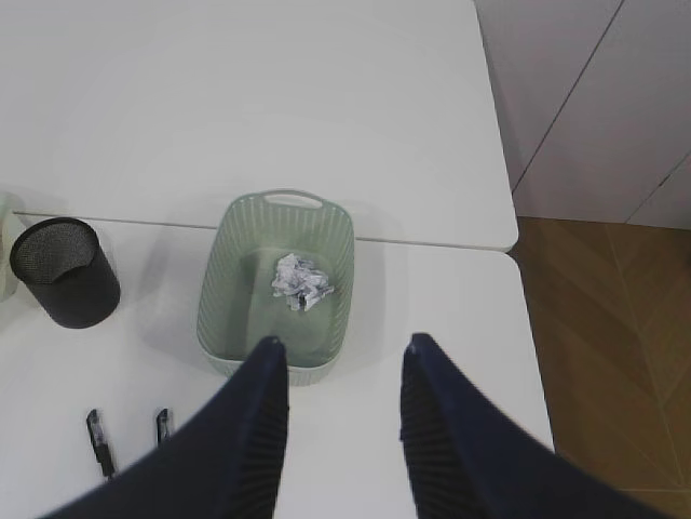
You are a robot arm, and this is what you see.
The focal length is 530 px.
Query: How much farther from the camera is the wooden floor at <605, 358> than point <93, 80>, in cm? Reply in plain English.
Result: 57.8 centimeters behind.
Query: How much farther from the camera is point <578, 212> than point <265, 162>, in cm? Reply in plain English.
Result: 84.6 centimeters behind.
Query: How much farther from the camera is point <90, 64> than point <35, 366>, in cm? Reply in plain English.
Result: 26.8 centimeters behind.
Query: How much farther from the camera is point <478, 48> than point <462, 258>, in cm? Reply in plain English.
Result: 25.4 centimeters behind.
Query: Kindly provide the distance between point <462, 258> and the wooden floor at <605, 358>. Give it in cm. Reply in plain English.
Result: Around 91.7 centimeters, point to point.
